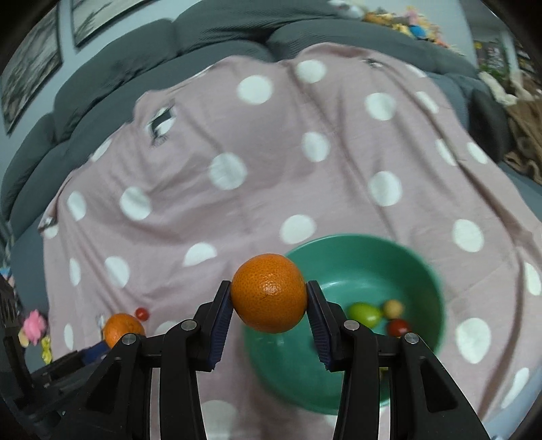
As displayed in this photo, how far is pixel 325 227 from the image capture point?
0.390 m

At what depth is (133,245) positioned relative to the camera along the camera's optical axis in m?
0.383

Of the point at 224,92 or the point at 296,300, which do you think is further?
the point at 224,92

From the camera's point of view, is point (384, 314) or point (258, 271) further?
point (384, 314)

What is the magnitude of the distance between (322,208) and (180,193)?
0.924 ft

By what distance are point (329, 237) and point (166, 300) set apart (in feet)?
1.036

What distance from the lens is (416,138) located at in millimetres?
314

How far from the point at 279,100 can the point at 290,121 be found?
5.0cm

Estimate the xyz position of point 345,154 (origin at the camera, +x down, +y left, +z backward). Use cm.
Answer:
(-16.3, -15.7, -39.5)

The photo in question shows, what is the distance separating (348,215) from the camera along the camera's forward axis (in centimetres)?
38.6

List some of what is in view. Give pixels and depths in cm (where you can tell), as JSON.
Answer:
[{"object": "grey sofa", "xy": [220, 30]}, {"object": "bowl", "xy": [423, 270], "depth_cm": 17.9}]

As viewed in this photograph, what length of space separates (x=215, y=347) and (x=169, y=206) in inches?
14.07

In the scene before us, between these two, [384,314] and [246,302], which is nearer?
[246,302]

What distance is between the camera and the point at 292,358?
21.2cm

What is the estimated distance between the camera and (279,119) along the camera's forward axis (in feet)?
1.212

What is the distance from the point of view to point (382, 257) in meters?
0.235

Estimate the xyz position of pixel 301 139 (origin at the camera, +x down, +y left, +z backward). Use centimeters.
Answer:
(-19.1, -6.6, -40.0)

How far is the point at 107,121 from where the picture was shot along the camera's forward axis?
1.158 feet
